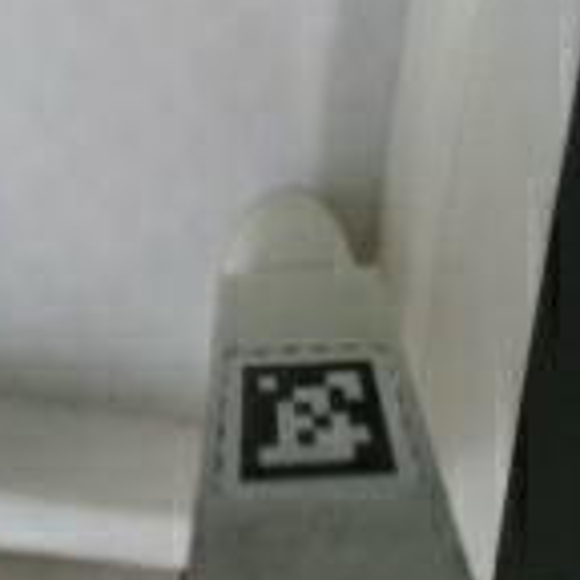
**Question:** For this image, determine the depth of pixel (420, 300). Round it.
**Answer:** Close to 13 cm.

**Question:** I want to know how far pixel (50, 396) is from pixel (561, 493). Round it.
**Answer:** Best guess: 13 cm.

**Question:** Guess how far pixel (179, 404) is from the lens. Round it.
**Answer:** About 15 cm from the camera.

